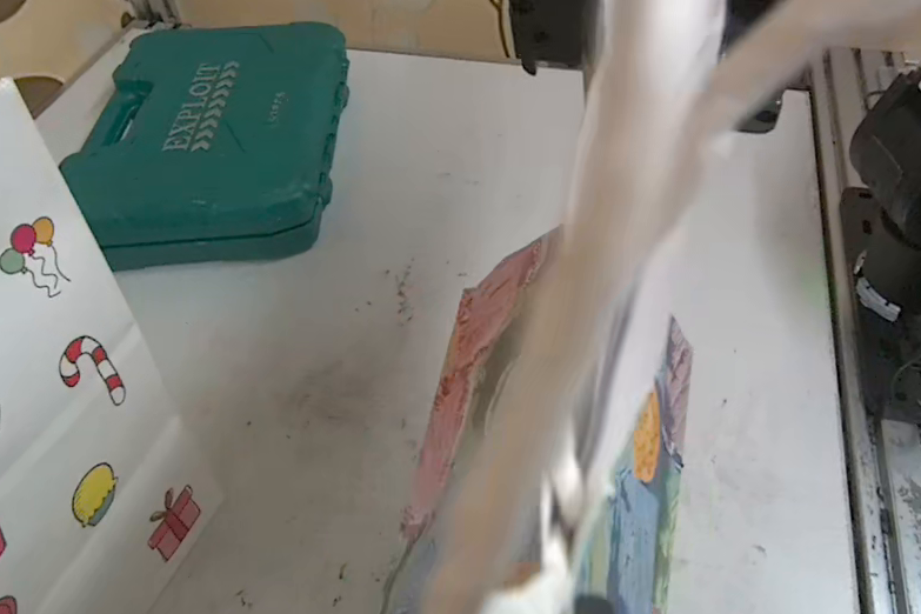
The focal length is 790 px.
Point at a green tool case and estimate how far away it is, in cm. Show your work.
Location: (201, 168)
Endpoints: (76, 153), (335, 138)
Span in pixels = √((335 − 76)² + (153 − 138)²) = 259 px
Actual span ≈ 18.9 cm
Depth = focal length × actual span / span in pixels = 790 × 18.9 / 259 = 57.6 cm
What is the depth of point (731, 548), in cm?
43.1
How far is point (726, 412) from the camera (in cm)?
49.2
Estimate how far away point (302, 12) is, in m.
0.89
